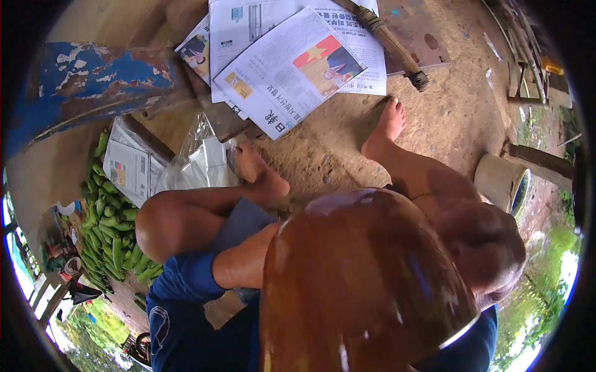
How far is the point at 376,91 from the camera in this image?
0.37 m

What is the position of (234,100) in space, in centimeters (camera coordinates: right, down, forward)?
(-13.5, -19.1, 36.2)

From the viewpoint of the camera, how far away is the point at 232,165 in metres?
0.61

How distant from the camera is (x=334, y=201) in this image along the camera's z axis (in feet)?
2.38

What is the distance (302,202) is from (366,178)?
25.8 cm

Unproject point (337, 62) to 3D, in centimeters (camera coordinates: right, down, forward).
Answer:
(8.5, -27.5, 34.1)

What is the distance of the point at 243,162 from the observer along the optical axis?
609 millimetres

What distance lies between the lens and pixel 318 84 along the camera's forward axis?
36.0 centimetres

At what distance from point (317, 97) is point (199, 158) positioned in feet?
1.41

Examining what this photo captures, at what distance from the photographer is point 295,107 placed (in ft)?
1.26

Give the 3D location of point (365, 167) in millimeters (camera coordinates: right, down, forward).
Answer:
(251, -83, 673)

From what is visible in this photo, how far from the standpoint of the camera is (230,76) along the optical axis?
33.7cm

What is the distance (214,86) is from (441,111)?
823 mm

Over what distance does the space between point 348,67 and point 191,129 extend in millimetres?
522

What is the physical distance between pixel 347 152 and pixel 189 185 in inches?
22.04

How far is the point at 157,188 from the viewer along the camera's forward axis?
1.906 ft

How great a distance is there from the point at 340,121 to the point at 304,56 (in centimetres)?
31.3

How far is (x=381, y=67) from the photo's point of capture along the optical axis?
0.34 m
